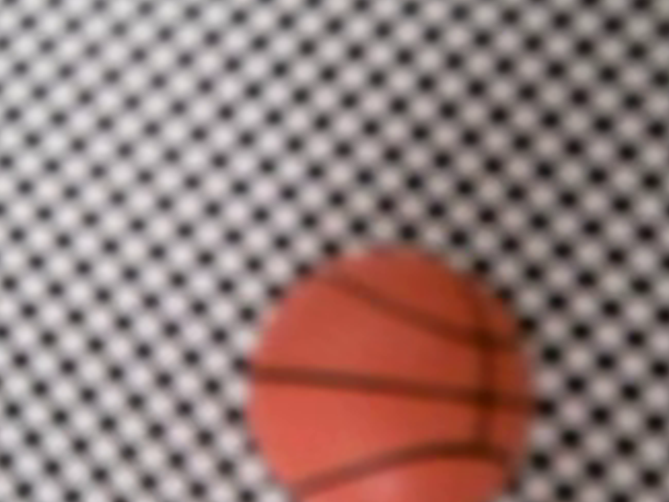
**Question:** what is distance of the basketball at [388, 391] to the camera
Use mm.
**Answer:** 121 mm

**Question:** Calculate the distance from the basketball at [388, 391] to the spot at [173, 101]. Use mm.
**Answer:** 109 mm

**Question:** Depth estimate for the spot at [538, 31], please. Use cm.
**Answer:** 18 cm

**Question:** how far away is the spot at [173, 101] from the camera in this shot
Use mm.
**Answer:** 193 mm

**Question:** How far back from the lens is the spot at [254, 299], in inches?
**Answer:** 7 in

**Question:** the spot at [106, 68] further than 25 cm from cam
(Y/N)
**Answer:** N

